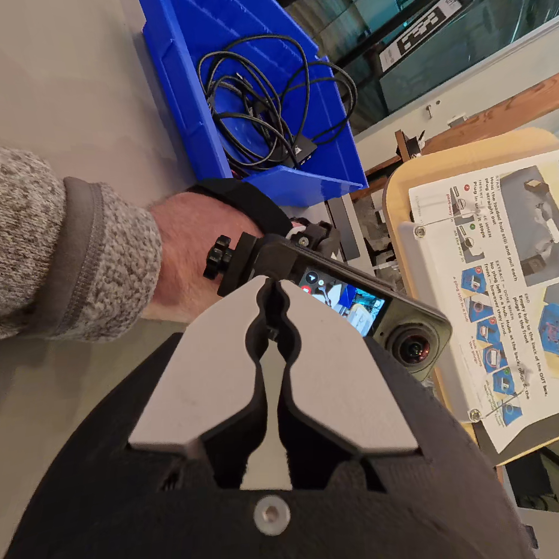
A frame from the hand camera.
<question>the camera and the spot at 62,147 more than 40 centimetres apart? Yes or no?</question>
<answer>no</answer>
<question>What depth would a depth sensor at the camera report for the spot at 179,65? A rough figure will do. Spell it out.</question>
<answer>twenty-nine centimetres</answer>
<question>Is the spot at 363,224 at less than 500 centimetres from the camera? Yes or no?</question>
<answer>yes</answer>
<question>At what distance from the camera does the spot at 340,347 appear? A rough figure will do. Spell it out.</question>
<answer>nine centimetres</answer>
<question>Give the depth of the spot at 73,13 relative to the camera. A rough figure will do. Spell it out.</question>
<answer>twenty-seven centimetres</answer>
